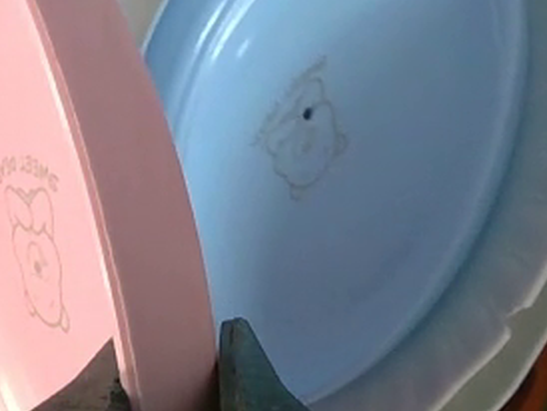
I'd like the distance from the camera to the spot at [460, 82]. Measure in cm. Close to 21.4 cm.
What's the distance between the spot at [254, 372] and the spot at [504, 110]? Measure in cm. Around 11.3 cm.
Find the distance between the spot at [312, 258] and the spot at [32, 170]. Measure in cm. The distance is about 10.3 cm.
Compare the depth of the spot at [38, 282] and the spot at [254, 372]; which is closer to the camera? Should be the spot at [254, 372].
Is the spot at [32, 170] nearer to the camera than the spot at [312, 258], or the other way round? The spot at [32, 170], I think.
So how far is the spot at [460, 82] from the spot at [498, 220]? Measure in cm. Roughly 4.1 cm in a straight line.
